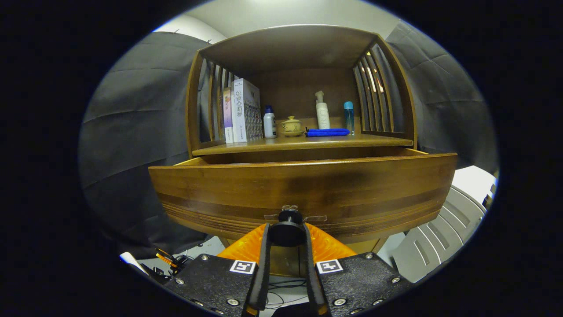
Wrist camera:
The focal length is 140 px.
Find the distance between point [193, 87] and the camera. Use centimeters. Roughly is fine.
around 27 cm
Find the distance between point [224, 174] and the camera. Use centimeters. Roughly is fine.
around 16 cm
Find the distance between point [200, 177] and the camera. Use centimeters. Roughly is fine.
around 16 cm
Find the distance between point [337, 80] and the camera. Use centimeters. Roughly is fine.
around 50 cm
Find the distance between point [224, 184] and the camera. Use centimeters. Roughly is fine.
around 16 cm
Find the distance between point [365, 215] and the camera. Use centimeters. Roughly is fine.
around 15 cm
